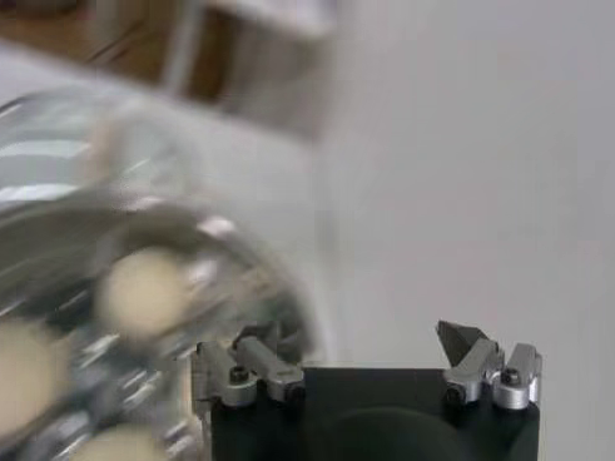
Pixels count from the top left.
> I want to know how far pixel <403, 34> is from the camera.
Approximately 650 mm
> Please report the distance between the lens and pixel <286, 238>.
Approximately 702 mm
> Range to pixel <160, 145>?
Approximately 699 mm
